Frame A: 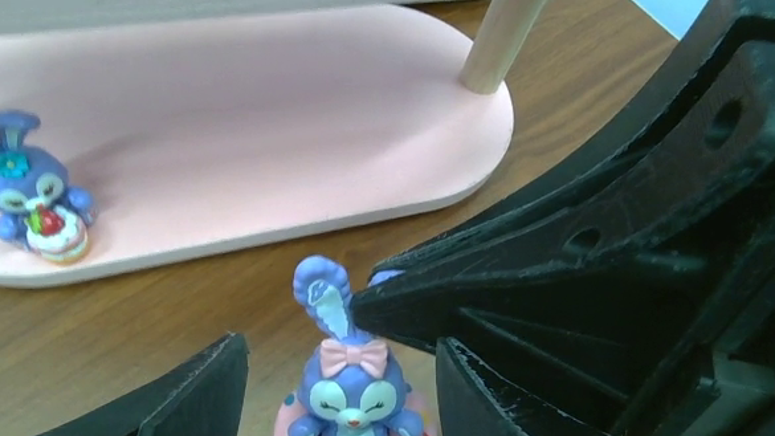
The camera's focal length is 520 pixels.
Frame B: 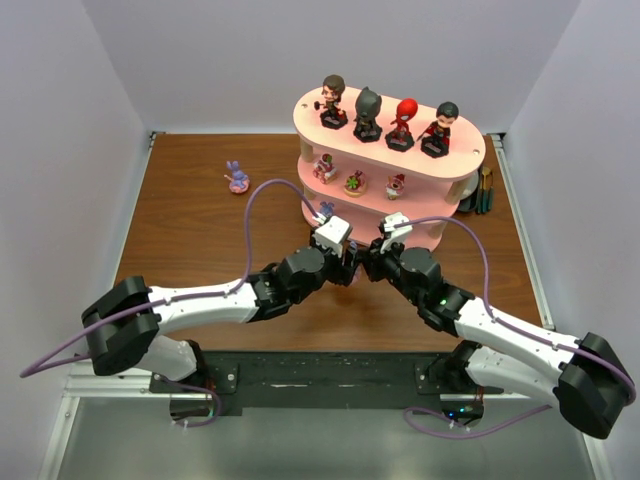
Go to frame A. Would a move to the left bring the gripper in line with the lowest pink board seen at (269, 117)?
Yes
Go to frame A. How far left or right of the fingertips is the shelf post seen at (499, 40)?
Right 3.7 in
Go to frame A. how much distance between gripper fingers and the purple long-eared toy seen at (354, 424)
1.3 in
